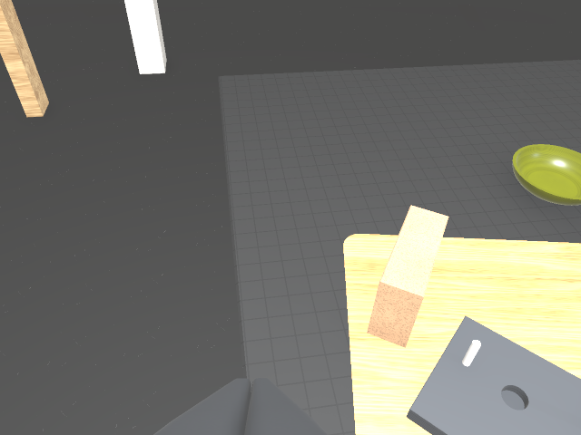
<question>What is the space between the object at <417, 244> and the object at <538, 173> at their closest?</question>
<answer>0.130 meters</answer>
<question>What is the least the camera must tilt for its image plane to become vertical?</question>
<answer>43 deg</answer>
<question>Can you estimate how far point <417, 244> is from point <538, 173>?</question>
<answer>0.224 meters</answer>
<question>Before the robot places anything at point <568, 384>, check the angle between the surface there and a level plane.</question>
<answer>0 deg</answer>
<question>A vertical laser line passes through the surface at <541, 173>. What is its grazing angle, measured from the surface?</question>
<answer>87 deg</answer>
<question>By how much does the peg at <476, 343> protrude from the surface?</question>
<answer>0.022 meters</answer>
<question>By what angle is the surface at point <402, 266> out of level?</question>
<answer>0 deg</answer>
